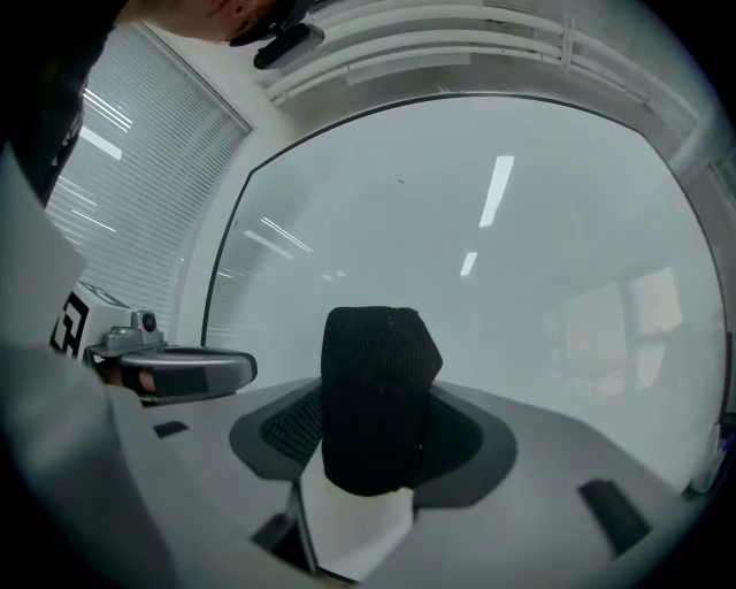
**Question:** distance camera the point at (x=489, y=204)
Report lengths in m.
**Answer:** 0.150 meters

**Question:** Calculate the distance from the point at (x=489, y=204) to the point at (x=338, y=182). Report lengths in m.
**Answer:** 0.207 meters

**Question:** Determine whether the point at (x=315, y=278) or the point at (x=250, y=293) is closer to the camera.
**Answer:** the point at (x=315, y=278)

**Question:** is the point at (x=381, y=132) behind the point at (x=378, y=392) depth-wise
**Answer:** yep

